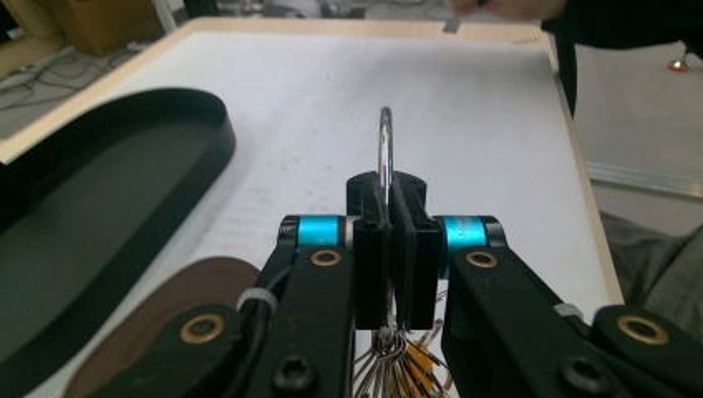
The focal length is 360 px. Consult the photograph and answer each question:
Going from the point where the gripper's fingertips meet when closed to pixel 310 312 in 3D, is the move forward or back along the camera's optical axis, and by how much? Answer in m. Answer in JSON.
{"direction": "back", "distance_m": 0.054}

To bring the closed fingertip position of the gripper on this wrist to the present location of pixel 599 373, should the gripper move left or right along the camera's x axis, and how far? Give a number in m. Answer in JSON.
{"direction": "right", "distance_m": 0.023}

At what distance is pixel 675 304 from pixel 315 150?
30.6cm

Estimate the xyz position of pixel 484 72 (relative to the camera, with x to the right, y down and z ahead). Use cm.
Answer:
(14.8, -14.1, 39.8)

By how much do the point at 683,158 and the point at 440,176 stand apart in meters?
1.53

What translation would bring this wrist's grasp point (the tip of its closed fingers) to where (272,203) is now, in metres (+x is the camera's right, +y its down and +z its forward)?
(-0.070, -0.004, 0.162)

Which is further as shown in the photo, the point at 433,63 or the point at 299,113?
the point at 433,63

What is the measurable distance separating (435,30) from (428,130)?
24.4cm

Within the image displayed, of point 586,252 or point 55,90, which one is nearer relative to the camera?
point 586,252

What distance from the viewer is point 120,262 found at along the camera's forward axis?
0.710 ft

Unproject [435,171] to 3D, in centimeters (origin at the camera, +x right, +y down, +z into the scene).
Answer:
(6.7, -2.2, 28.8)

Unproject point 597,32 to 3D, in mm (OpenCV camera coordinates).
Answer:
(239, -162, 346)

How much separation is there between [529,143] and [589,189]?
0.208 ft

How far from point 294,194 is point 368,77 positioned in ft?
0.64

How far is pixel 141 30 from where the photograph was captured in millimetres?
2282

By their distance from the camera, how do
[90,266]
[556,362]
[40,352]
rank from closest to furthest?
[556,362], [40,352], [90,266]

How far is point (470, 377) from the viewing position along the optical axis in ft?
0.23

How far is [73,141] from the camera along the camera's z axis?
32.6 cm

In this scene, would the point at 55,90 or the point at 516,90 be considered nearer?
the point at 516,90

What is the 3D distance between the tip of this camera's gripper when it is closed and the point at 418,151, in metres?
0.20

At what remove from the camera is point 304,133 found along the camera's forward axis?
337 millimetres

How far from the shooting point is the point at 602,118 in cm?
150.4

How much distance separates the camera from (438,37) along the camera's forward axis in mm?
479

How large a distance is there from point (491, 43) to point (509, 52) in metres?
0.03

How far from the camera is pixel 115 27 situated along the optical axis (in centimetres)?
215.5

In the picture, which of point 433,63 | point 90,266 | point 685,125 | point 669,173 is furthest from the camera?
point 685,125

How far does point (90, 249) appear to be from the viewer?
254 millimetres
